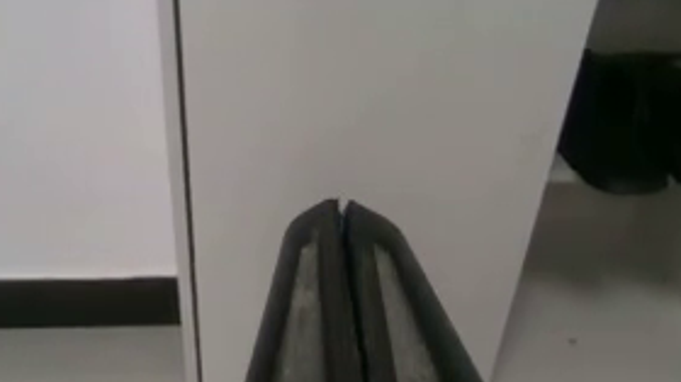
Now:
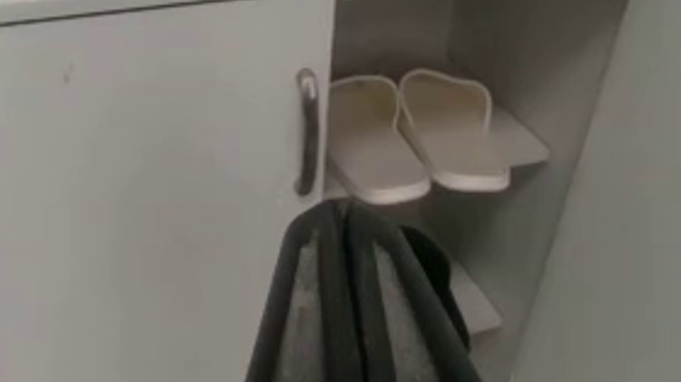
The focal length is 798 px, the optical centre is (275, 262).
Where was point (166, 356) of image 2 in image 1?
[398, 43]
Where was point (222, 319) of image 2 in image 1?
[479, 2]
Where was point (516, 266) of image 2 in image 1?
out of view
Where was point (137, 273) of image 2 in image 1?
out of view
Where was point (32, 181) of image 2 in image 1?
out of view
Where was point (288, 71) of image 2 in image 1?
out of view
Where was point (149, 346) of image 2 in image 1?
[382, 18]
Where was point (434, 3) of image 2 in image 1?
out of view
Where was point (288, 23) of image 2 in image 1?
out of view
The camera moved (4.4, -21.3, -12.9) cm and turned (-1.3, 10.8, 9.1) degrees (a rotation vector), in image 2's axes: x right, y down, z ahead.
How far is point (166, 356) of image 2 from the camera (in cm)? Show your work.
Match in image 1: (398, 43)
Lens distortion: small
With the camera's turn undone = (398, 43) rotated by (1.3, -10.8, -9.1) degrees = (210, 20)
Disparity in y = 20 - 356 = -336 px
Pixels from centre = 20 - 262 = -242 px
Depth = (focal length × move down - pixels from centre × move ahead) / disparity = (798 × (-21.3) - (-242) × (-12.9)) / (-336) = (-16997.4 - 3121.8) / (-336) = -20119.2 / (-336) = 59.9 cm
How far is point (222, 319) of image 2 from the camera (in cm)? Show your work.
Match in image 1: (479, 2)
Lens distortion: small
With the camera's turn undone = (479, 2) rotated by (1.3, -10.8, -9.1) degrees = (282, -28)
Disparity in y = -28 - 319 = -347 px
Pixels from centre = -28 - 262 = -290 px
Depth = (focal length × move down - pixels from centre × move ahead) / disparity = (798 × (-21.3) - (-290) × (-12.9)) / (-347) = (-16997.4 - 3741) / (-347) = -20738.4 / (-347) = 59.8 cm
